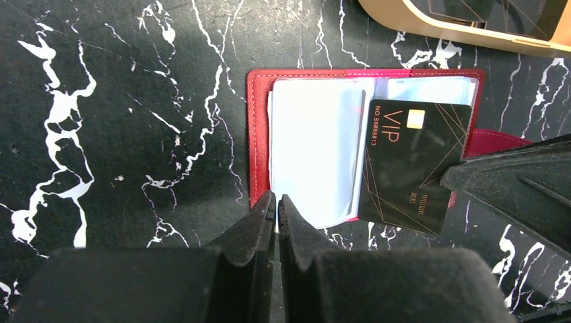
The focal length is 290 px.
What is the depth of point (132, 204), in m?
0.168
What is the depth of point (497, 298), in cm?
3.0
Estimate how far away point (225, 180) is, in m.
0.177
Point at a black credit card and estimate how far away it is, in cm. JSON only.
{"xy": [417, 130], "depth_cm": 17.0}
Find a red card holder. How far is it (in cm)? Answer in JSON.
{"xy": [260, 80], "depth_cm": 16.0}
